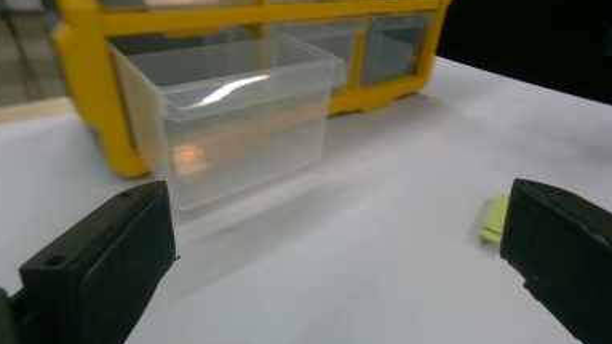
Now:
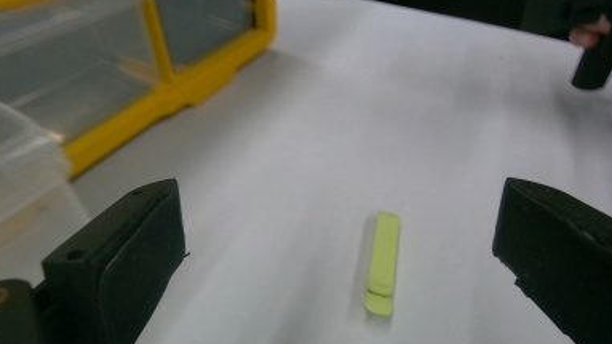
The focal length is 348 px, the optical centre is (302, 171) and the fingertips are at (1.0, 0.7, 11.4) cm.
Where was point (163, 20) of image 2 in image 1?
[364, 50]
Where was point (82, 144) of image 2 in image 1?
[288, 113]
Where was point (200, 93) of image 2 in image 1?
[370, 105]
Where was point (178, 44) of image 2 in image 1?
[366, 70]
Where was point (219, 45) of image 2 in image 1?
[388, 79]
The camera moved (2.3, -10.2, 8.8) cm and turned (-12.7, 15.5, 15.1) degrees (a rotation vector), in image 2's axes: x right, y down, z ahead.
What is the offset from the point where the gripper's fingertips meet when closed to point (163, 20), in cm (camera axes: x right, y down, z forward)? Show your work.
In image 1: (364, 50)
Lens distortion: small
Corrected for the turn = (364, 50) rotated by (12.7, -15.5, -15.1) degrees = (223, -46)
Disparity in y = -46 - 20 = -66 px
Pixels from centre = -46 - 171 = -217 px
Depth = (focal length * move down - pixels from centre * move ahead) / disparity = (348 * (-10.2) - (-217) * 8.8) / (-66) = (-3549.6 - (-1909.6)) / (-66) = -1640 / (-66) = 24.8 cm
Right of the camera ≈ -10.0 cm
Down from the camera ≈ -10.9 cm
From the fingertips = (right, down, depth) - fingertips = (-10.0, -10.9, 24.8) - (1.0, 0.7, 11.4) = (-11.0, -11.6, 13.4) cm
If I closed now, would that point be between the fingertips? no
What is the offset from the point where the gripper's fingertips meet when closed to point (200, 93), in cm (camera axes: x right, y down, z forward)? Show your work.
In image 1: (370, 105)
Lens distortion: small
Corrected for the turn = (370, 105) rotated by (12.7, -15.5, -15.1) degrees = (246, 17)
Disparity in y = 17 - 93 = -76 px
Pixels from centre = 17 - 171 = -154 px
Depth = (focal length * move down - pixels from centre * move ahead) / disparity = (348 * (-10.2) - (-154) * 8.8) / (-76) = (-3549.6 - (-1355.2)) / (-76) = -2194.4 / (-76) = 28.9 cm
Right of the camera = (x - centre x) * depth / focal length = (200 - 302) * 28.9 / 348 = -8.5 cm
Down from the camera = (y - centre y) * depth / focal length = (93 - 171) * 28.9 / 348 = -6.5 cm
From the fingertips = (right, down, depth) - fingertips = (-8.5, -6.5, 28.9) - (1.0, 0.7, 11.4) = (-9.5, -7.2, 17.5) cm
If I closed now, would that point be between the fingertips? no
